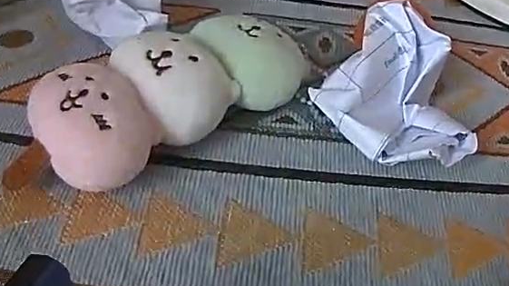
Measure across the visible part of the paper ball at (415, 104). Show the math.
Real span ≈ 6.0 cm
Opposite edges: (356, 53), (473, 154)
Apparent span = sqrt((473 - 356)^2 + (154 - 53)^2) = 155 px
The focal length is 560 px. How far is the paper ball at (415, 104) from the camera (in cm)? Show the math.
Depth = focal length * real span / apparent span = 560 * 6.0 / 155 = 21.7 cm
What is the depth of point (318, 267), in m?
0.178
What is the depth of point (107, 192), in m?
0.188
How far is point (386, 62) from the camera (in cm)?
22.3
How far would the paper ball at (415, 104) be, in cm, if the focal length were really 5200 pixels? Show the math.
Depth = focal length * real span / apparent span = 5200 * 6.0 / 155 = 201.3 cm
